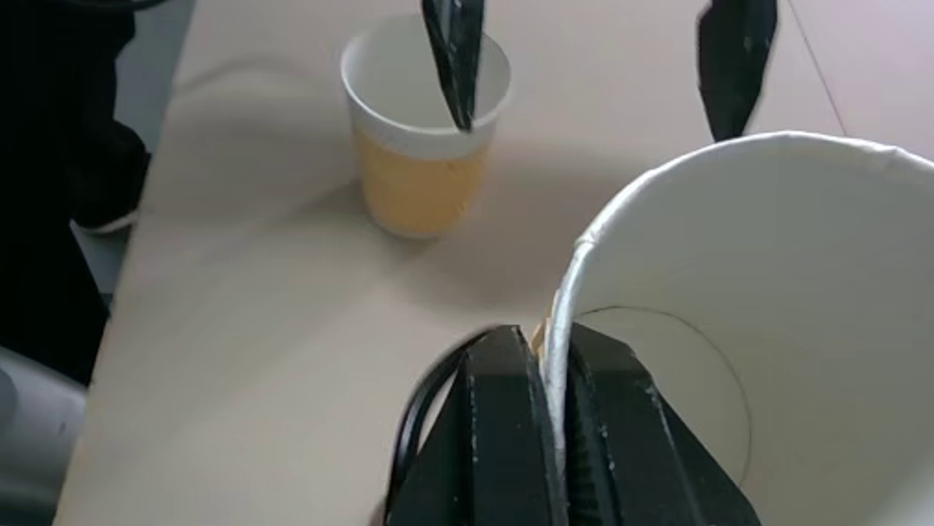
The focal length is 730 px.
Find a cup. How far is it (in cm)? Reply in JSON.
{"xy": [423, 167], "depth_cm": 30.8}
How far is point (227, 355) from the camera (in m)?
0.315
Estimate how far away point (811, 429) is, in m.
0.131
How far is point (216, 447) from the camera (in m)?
0.294
